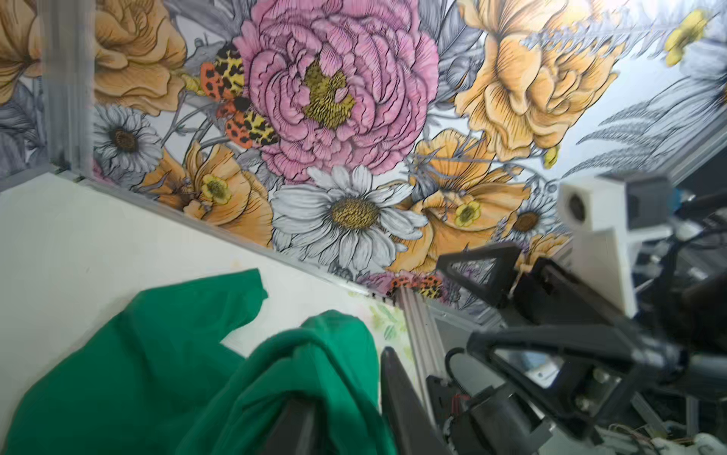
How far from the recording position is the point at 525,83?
1.473 ft

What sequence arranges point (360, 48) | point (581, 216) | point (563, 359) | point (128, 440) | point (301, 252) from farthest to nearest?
1. point (301, 252)
2. point (360, 48)
3. point (128, 440)
4. point (581, 216)
5. point (563, 359)

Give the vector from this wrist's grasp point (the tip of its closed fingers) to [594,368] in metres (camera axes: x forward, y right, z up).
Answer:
(0.050, 0.136, -0.028)

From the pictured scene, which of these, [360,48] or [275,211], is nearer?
[360,48]

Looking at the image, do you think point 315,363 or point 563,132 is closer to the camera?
point 315,363

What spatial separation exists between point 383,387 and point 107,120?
0.619 meters

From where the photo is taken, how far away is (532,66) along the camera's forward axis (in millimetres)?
437

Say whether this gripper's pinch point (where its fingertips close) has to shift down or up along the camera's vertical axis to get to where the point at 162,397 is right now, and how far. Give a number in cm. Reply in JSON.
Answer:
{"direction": "down", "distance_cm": 13.5}

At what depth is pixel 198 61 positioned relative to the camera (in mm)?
410

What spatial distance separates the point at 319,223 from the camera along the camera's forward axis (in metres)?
0.577

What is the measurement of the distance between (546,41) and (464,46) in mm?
139

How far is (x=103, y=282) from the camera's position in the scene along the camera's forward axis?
0.343 m

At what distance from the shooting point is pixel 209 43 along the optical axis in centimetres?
39.7

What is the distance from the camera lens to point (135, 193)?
0.524 m

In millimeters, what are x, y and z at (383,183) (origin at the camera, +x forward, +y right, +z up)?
(534, 58, 71)

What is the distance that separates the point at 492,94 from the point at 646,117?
320 millimetres

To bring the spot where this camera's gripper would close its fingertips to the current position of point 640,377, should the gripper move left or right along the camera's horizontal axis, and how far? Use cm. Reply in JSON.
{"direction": "right", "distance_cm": 14.9}

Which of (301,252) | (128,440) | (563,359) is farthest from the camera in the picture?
(301,252)

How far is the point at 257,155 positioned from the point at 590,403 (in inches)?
20.44

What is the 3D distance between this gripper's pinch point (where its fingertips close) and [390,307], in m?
0.532

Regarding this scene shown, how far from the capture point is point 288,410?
0.066 meters

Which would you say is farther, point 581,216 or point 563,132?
point 563,132

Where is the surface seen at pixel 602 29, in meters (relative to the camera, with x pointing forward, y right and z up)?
(0.416, 0.404, 0.290)

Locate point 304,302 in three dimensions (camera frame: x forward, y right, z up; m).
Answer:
(0.483, -0.098, -0.147)

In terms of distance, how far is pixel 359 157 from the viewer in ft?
1.649

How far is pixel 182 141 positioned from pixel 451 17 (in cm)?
50.3

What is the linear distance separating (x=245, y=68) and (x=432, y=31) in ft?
1.007
